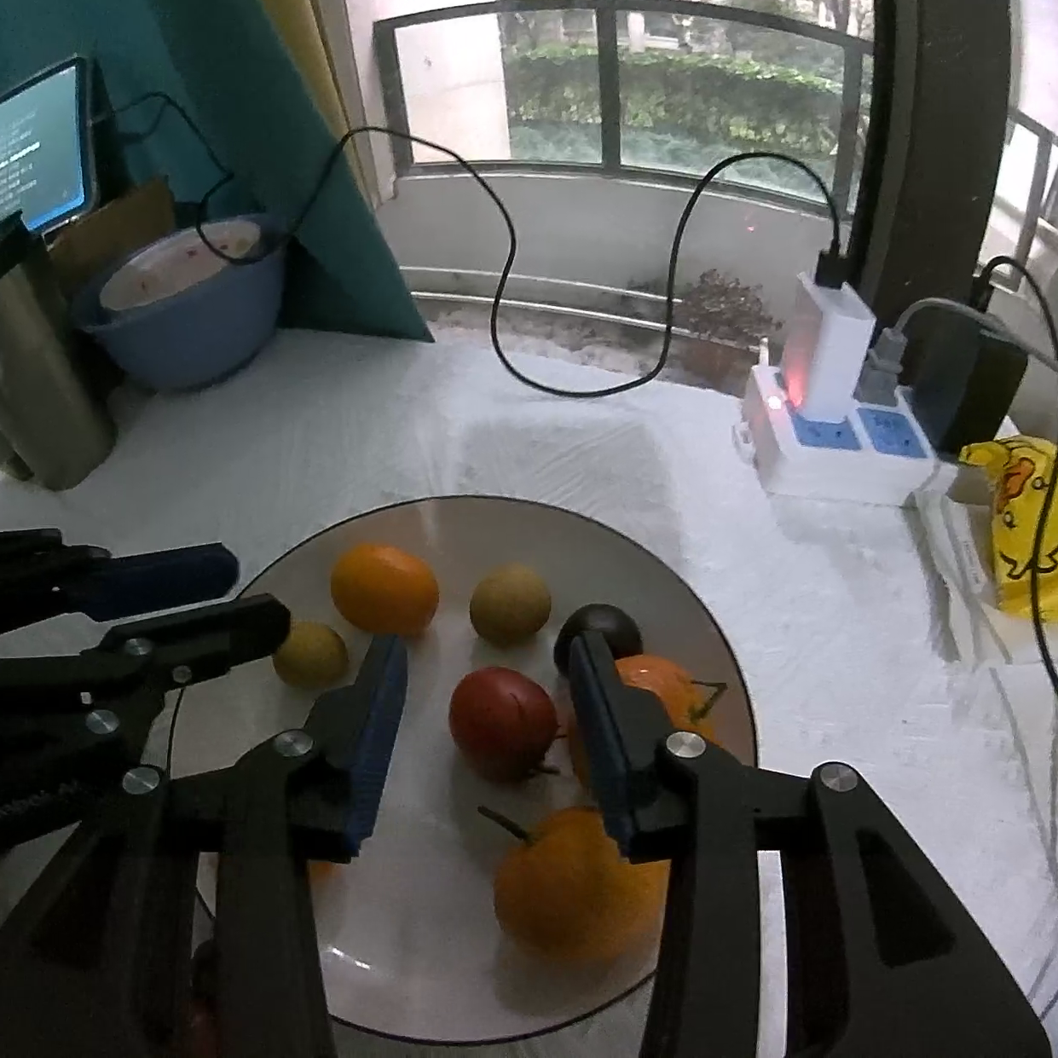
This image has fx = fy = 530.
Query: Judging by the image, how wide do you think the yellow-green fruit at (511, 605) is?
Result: 2.8 cm
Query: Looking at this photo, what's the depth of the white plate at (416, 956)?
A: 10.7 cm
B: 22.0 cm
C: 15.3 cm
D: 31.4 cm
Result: A
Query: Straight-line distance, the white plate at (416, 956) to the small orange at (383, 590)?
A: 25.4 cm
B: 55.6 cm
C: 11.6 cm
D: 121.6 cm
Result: C
